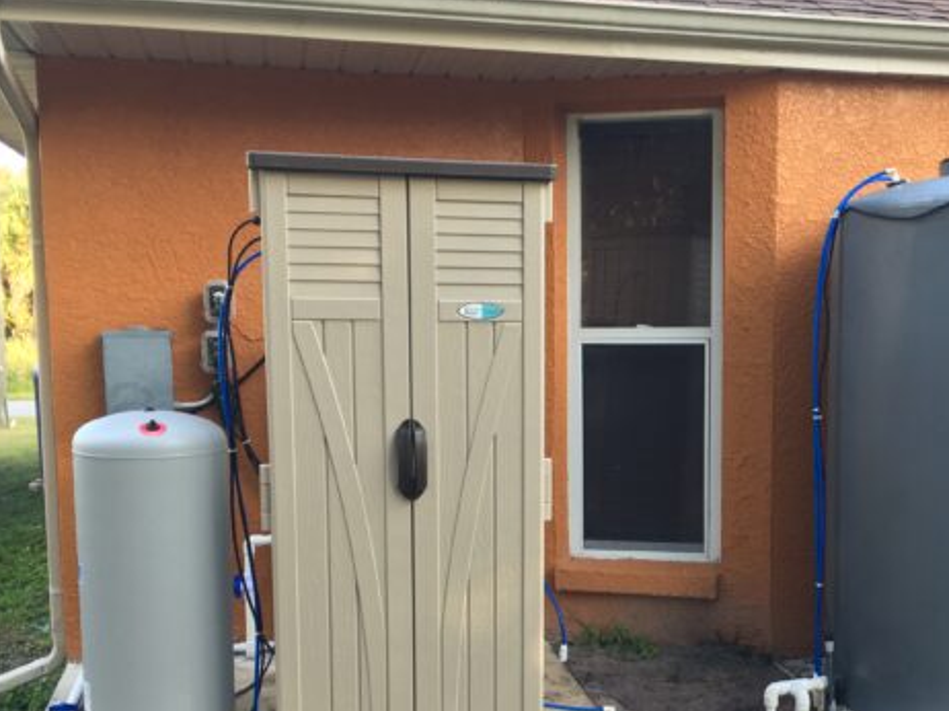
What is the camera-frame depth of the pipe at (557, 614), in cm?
520.0
